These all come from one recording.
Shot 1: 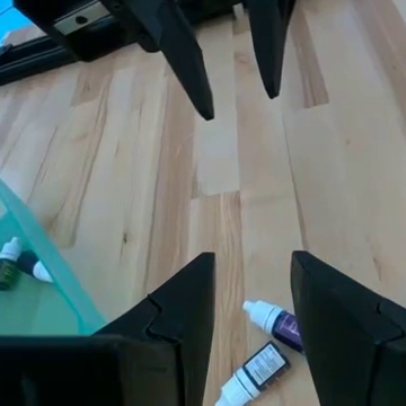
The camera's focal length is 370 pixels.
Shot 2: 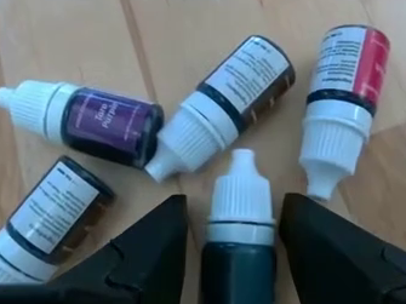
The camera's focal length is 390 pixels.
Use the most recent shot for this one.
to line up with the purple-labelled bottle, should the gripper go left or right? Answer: left
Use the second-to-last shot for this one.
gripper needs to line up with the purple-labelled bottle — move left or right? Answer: right
